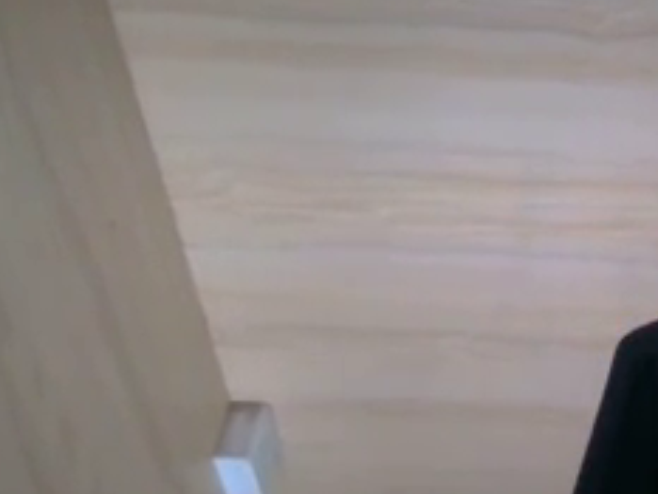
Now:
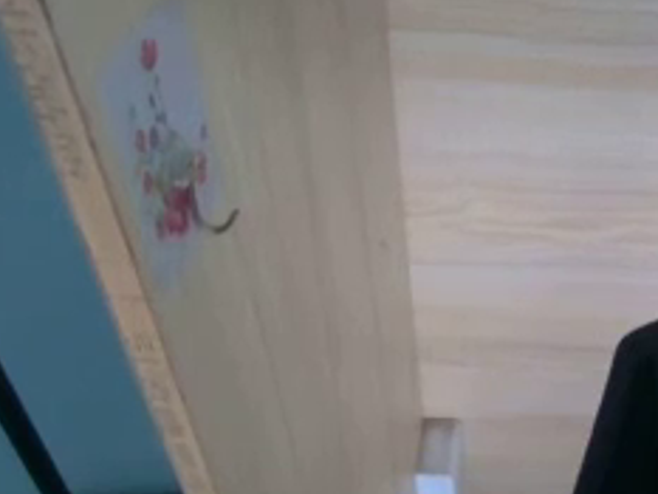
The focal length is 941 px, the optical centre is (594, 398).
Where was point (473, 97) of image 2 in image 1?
[209, 79]
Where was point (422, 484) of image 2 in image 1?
[222, 469]
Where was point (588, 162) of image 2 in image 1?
[339, 143]
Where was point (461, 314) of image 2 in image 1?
[248, 295]
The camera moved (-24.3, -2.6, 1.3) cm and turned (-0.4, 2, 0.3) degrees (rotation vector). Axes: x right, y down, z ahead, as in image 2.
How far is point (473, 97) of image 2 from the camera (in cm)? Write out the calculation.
Match in image 1: (209, 79)
Lens distortion: small
Without the rotation = (209, 79) rotated by (0.4, -2, -0.3) degrees = (167, 69)
Parallax in x = 167 − 473 = -306 px
Pixels from centre = 167 − 594 = -427 px
Depth = (focal length × move right − pixels from centre × move ahead) / parallax = (941 × (-24.3) − (-427) × 1.3) / (-306) = (-22866.3 − (-555.1)) / (-306) = -22311.2 / (-306) = 72.9 cm
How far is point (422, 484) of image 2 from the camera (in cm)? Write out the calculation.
Match in image 1: (222, 469)
Lens distortion: small
Without the rotation = (222, 469) rotated by (0.4, -2, -0.3) degrees = (184, 465)
Parallax in x = 184 − 422 = -238 px
Pixels from centre = 184 − 594 = -410 px
Depth = (focal length × move right − pixels from centre × move ahead) / parallax = (941 × (-24.3) − (-410) × 1.3) / (-238) = (-22866.3 − (-533)) / (-238) = -22333.3 / (-238) = 93.8 cm
